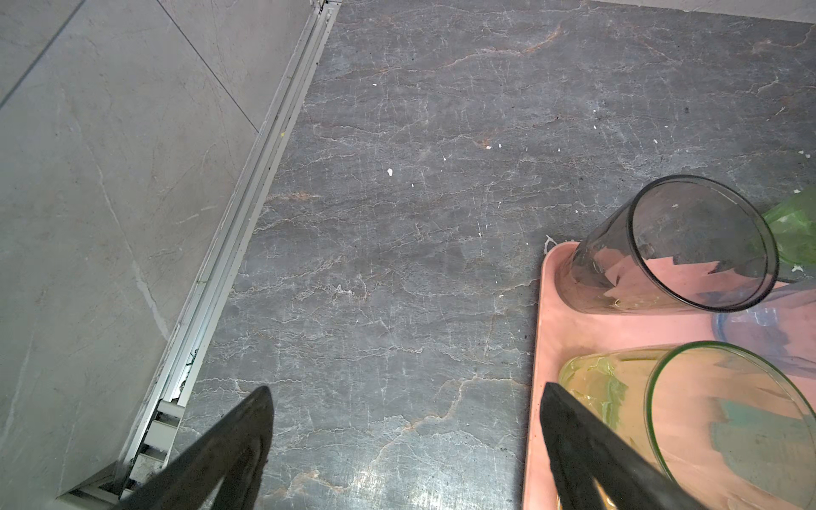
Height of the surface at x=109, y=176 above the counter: 9.8 cm
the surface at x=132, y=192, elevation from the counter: 7.4 cm
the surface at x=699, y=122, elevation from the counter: 0.0 cm
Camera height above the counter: 31.7 cm
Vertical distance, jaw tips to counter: 21.2 cm
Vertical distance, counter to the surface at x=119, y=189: 8.5 cm
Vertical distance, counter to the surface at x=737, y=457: 10.4 cm
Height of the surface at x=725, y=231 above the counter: 12.7 cm
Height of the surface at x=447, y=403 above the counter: 0.0 cm
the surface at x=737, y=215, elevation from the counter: 13.7 cm
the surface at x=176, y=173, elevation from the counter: 4.1 cm
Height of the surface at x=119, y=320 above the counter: 2.3 cm
